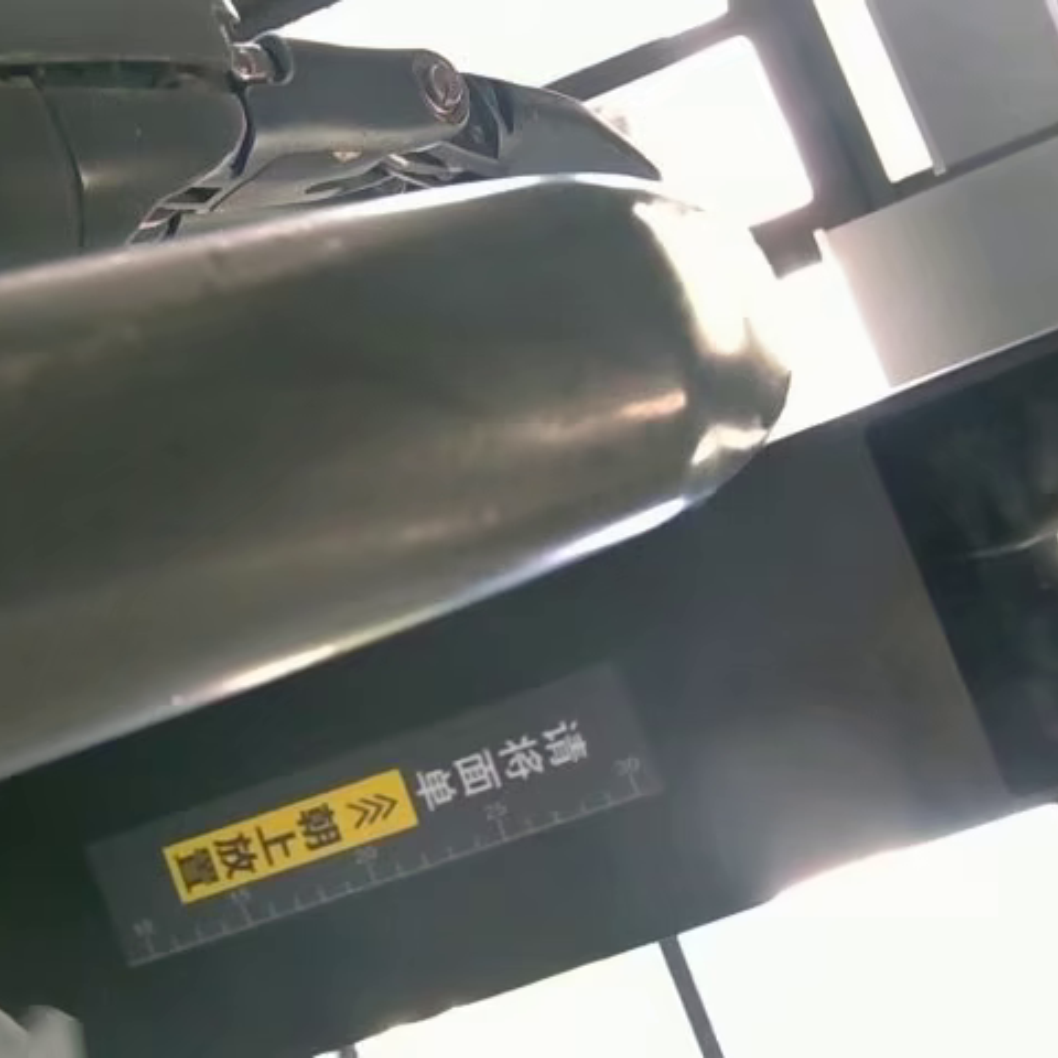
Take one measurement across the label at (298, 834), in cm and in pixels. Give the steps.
Actual span ≈ 9.4 cm
Opposite edges: (171, 877), (409, 797)
Apparent span = √((409 − 171)² + (877 − 797)²) = 251 px
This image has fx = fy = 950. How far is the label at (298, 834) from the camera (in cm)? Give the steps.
Depth = focal length × actual span / apparent span = 950 × 9.4 / 251 = 35.6 cm
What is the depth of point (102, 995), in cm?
35.3
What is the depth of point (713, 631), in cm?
32.2
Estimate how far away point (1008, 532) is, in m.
0.31
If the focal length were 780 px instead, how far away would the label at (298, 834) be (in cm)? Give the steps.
Depth = focal length × actual span / apparent span = 780 × 9.4 / 251 = 29.2 cm
